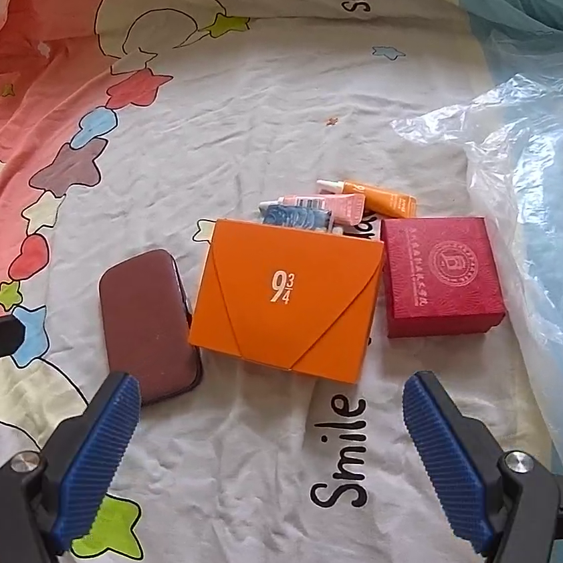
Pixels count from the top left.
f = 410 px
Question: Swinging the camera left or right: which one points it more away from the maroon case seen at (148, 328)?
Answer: right

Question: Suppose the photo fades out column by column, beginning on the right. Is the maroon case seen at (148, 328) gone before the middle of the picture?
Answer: no

